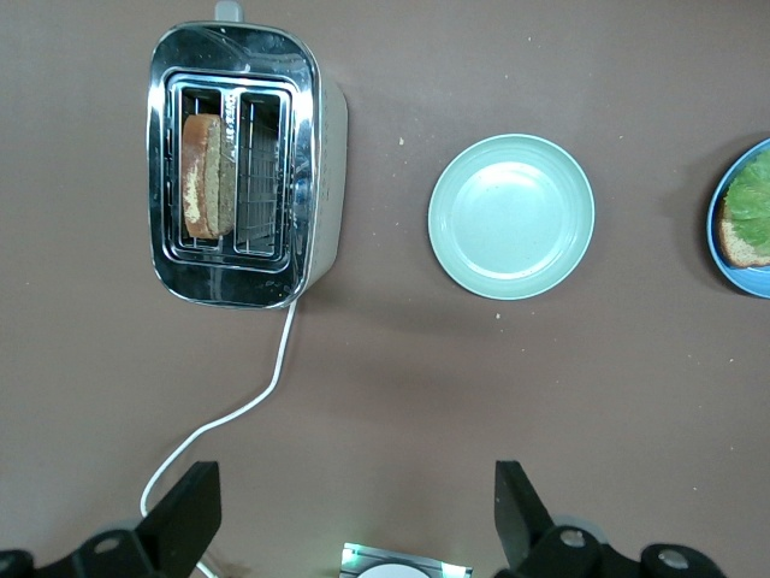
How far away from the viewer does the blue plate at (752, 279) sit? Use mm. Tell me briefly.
570 mm.
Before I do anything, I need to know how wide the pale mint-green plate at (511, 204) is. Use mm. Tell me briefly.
It's about 197 mm across.
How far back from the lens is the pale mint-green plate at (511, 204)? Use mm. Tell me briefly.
The pale mint-green plate at (511, 204) sits about 573 mm away.
